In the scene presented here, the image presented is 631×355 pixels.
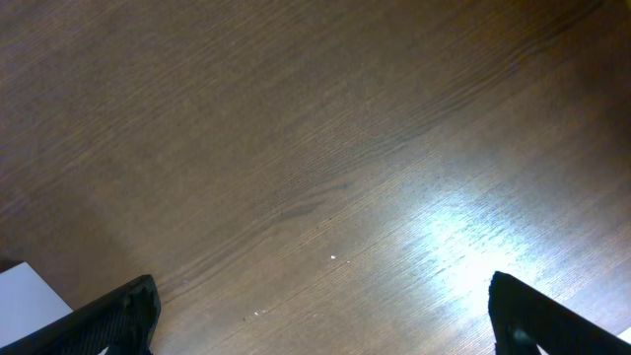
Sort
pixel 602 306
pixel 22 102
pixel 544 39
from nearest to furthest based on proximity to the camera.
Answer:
pixel 22 102, pixel 544 39, pixel 602 306

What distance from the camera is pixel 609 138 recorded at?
373mm

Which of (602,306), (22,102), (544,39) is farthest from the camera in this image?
(602,306)

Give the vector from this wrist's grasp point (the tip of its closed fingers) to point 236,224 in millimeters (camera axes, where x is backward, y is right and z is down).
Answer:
(-250, -82, 17)

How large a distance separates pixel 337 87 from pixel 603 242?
1.242ft

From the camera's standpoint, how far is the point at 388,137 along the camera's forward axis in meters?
0.349

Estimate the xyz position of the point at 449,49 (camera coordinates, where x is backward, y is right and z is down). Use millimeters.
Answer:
(-342, 147, -136)

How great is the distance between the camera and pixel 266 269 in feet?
1.164

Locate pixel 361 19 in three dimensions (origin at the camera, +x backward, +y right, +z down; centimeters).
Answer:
(-33.0, 5.1, -16.3)

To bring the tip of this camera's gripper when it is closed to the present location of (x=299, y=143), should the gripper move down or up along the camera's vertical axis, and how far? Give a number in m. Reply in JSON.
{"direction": "up", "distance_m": 0.070}

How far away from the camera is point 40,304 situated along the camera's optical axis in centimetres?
31.5

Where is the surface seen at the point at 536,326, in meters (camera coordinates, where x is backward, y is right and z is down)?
(-0.070, 0.049, 0.033)

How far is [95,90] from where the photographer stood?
31.5 centimetres

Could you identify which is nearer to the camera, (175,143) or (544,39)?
(175,143)

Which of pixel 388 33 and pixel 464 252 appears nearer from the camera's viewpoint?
pixel 388 33

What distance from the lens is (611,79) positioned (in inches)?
14.32

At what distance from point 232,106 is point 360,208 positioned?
0.576 feet

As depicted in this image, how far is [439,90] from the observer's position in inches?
13.66

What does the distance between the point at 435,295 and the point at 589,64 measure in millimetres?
316

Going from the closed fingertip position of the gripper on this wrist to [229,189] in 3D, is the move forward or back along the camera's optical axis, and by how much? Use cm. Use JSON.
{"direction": "forward", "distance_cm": 24.5}

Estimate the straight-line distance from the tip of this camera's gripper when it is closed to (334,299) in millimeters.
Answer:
293

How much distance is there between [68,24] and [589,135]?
0.571 meters

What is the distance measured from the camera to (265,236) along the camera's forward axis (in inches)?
13.77

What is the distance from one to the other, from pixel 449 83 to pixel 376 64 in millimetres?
84

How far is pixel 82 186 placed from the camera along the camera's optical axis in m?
0.325

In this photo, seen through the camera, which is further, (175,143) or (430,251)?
(430,251)

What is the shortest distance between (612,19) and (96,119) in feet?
1.856
